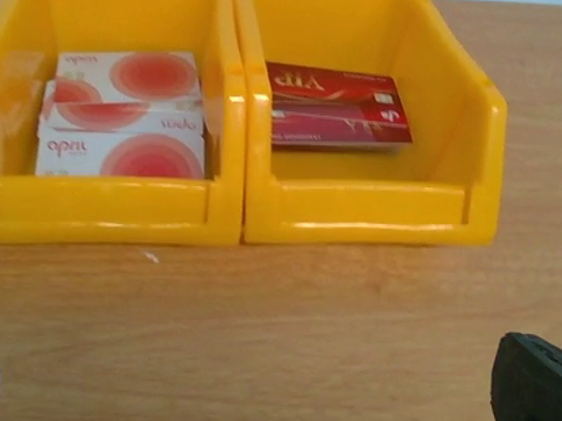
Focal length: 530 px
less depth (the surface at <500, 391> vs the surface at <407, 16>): the surface at <500, 391>
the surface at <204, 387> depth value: 0.217m
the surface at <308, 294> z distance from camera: 0.255m
